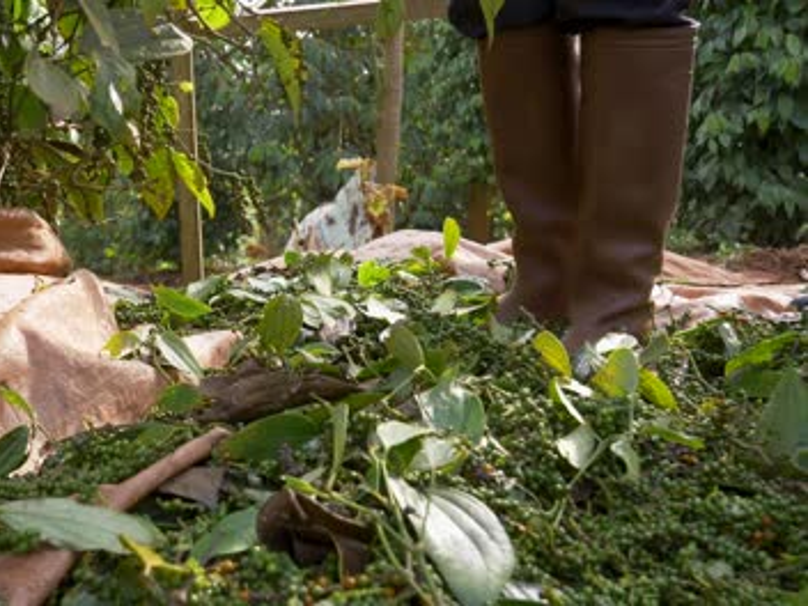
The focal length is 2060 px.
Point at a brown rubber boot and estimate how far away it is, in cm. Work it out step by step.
Position in the image: (627, 173)
Edges: (604, 333), (646, 30)
Apparent size = √((646 − 604)² + (333 − 30)²) = 306 px
Real size ≈ 33.6 cm
Distance = focal length × real size ÷ apparent size = 2060 × 33.6 ÷ 306 = 226.2 cm
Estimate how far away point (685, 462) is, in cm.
189.2
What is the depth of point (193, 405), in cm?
195.7
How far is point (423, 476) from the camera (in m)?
1.739
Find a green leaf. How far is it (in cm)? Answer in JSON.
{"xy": [79, 524], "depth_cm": 163.5}
